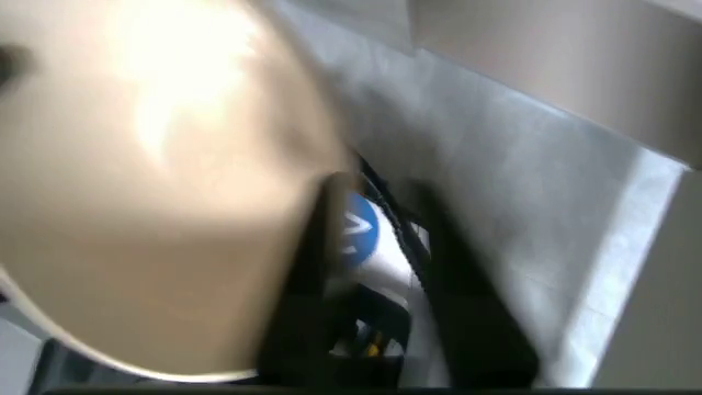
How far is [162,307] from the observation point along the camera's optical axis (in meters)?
0.15

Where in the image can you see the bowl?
(143,188)

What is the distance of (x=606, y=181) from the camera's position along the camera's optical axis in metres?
0.55

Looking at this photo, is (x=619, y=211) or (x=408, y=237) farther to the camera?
(x=619, y=211)

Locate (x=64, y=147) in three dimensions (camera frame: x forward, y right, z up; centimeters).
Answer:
(15.0, -12.0, 2.0)

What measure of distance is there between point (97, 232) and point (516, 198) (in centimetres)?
57.6

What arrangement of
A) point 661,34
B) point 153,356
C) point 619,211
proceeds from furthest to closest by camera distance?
point 619,211, point 661,34, point 153,356

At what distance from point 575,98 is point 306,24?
16.54 inches

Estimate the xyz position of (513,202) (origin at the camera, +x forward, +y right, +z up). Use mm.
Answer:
(589, 268, -11)

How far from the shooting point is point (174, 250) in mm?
157

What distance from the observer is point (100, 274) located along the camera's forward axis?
0.14 metres

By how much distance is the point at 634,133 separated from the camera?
41.1 cm

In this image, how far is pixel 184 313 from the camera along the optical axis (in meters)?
0.14

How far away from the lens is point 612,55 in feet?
1.31

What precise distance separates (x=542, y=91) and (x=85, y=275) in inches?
18.25

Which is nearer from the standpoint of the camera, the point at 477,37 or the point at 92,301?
the point at 92,301

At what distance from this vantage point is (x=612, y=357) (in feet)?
1.50

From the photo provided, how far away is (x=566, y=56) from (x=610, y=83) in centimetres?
5.8
